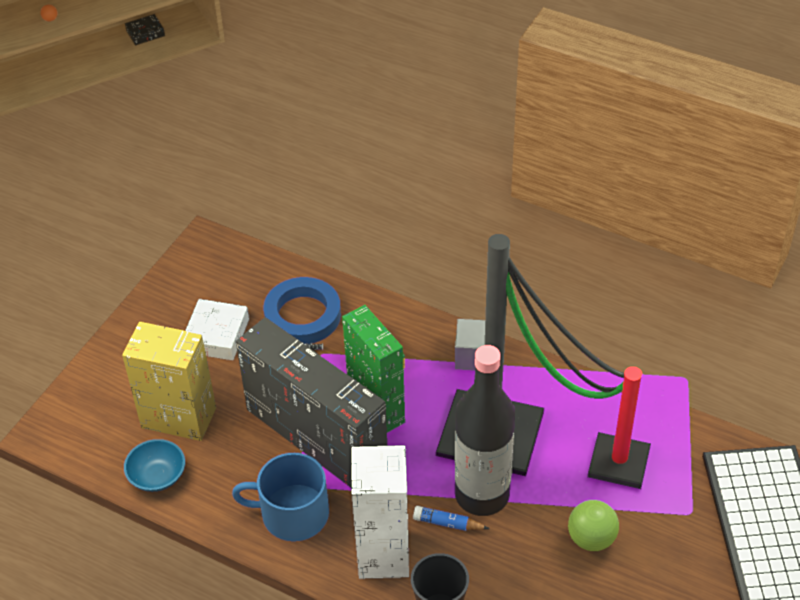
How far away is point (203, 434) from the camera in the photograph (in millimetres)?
2074

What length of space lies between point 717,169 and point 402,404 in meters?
1.414

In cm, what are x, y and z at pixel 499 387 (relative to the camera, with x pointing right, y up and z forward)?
(12.4, -10.9, 182.6)

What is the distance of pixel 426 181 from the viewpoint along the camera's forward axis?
363.6cm

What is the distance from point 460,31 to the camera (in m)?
4.020

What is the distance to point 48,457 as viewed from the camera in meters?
2.059

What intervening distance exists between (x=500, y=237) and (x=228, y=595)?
136.9cm

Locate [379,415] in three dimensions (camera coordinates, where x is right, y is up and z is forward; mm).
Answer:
(-27, -152, 1921)

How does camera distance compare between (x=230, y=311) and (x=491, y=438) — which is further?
(x=230, y=311)

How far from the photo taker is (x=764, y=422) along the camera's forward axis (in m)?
3.130

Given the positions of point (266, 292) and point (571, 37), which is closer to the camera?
point (266, 292)

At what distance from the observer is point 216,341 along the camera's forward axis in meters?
2.153

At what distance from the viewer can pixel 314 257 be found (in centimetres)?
347.4

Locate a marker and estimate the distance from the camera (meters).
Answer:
(446, 519), 1.958 meters

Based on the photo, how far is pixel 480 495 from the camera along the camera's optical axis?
6.372 ft

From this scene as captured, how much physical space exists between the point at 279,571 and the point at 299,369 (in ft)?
0.879

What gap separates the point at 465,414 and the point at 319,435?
0.240 m

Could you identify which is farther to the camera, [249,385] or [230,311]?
[230,311]
